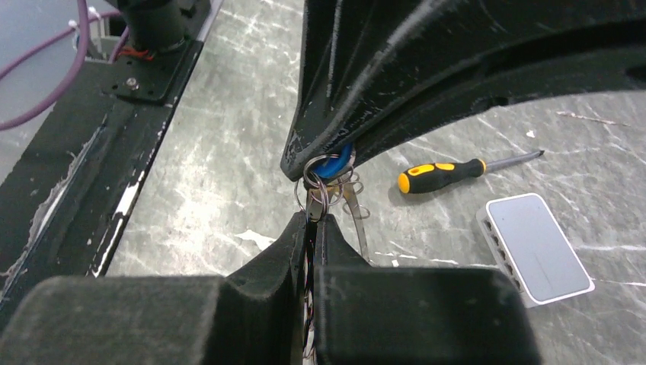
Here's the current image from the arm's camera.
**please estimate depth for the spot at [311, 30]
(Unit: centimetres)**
12.0 centimetres

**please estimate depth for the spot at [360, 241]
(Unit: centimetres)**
31.5 centimetres

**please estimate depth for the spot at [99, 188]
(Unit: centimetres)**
31.8 centimetres

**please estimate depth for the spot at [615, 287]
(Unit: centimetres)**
32.9 centimetres

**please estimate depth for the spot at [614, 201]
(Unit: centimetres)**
38.1 centimetres

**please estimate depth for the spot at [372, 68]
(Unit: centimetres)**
8.3 centimetres

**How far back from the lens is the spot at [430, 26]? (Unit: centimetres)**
6.8 centimetres

